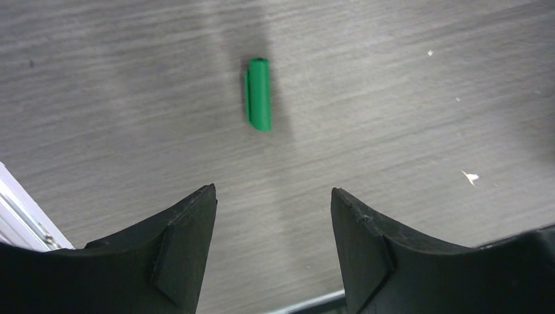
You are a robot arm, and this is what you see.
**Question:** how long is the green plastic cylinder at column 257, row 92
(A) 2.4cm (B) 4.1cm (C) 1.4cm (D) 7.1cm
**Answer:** (B)

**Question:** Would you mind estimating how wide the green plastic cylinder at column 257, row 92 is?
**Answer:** 1.5cm.

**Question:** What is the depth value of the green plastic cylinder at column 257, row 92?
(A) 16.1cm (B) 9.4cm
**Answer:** (A)

